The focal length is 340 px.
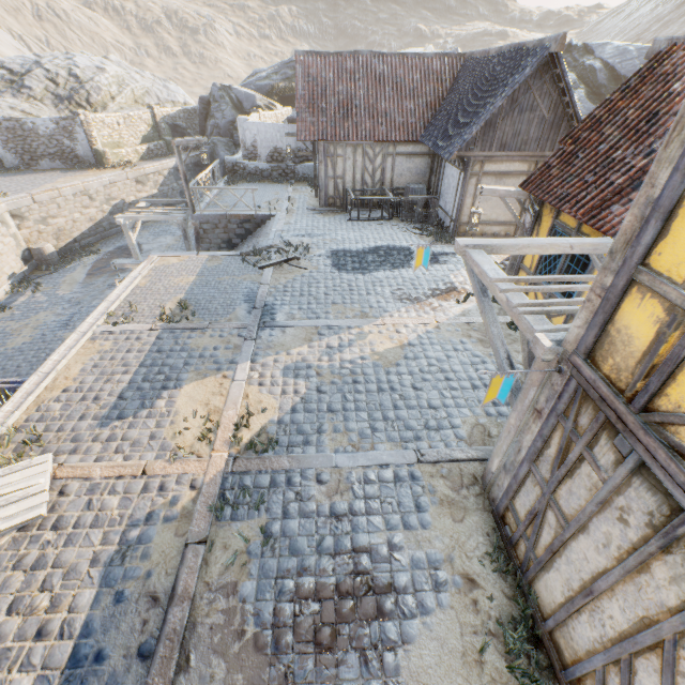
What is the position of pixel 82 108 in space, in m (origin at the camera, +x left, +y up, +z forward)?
(20.76, 18.70, 27.39)

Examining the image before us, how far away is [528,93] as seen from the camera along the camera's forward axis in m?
10.9

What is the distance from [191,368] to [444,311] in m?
6.66

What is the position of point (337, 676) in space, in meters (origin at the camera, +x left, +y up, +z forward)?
(0.05, -3.63, 3.72)

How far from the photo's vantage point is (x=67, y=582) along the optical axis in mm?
4387

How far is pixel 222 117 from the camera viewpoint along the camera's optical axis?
89.3 ft

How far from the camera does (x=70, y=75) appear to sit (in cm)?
2844

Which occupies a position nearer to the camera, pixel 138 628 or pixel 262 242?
pixel 138 628

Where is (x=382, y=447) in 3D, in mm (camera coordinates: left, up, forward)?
(-706, -1854, 6023)

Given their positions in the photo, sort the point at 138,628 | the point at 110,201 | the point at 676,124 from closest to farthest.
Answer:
1. the point at 676,124
2. the point at 138,628
3. the point at 110,201

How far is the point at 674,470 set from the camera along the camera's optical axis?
2350 millimetres

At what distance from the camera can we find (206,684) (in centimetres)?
367

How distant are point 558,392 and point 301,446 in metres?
4.07

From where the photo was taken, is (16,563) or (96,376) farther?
(96,376)

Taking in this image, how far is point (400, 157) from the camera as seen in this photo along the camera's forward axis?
15578 mm

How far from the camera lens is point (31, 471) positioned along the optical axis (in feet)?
18.1

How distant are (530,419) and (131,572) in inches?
215

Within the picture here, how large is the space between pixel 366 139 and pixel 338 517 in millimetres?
15120

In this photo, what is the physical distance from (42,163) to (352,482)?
30823mm

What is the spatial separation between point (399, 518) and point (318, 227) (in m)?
12.5

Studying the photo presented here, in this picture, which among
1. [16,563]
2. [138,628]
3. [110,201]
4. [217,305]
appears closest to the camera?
[138,628]

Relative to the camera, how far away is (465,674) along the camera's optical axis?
3740 mm

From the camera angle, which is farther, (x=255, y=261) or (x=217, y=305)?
(x=255, y=261)
